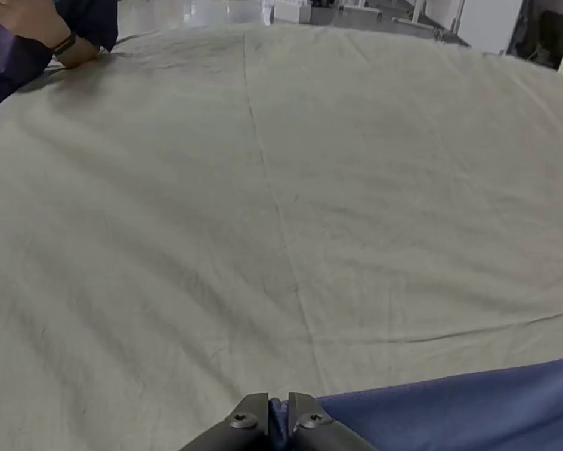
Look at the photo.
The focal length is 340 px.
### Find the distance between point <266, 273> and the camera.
about 0.252 metres

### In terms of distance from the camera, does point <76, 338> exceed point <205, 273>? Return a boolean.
false

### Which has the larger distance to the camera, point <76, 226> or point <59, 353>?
point <76, 226>

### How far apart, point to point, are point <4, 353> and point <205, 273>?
about 0.168 metres

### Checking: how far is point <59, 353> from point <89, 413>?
about 0.050 metres

